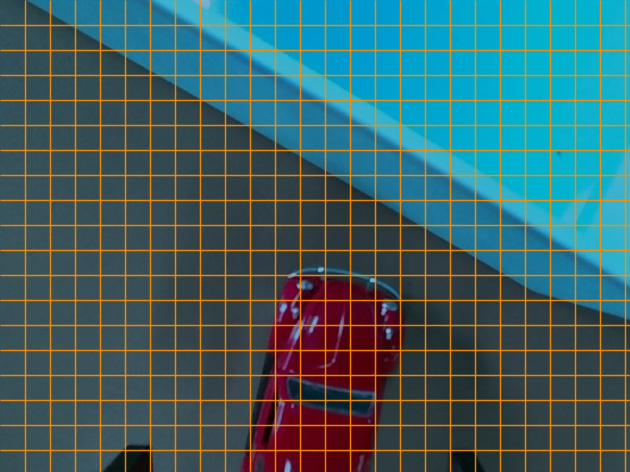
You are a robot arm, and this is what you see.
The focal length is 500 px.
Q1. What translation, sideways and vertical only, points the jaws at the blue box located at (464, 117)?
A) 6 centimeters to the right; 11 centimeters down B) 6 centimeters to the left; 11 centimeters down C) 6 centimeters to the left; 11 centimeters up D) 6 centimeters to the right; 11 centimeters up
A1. D

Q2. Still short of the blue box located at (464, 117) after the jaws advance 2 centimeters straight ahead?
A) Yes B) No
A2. A

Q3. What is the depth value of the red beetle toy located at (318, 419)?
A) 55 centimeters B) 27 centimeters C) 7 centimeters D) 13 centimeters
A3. D

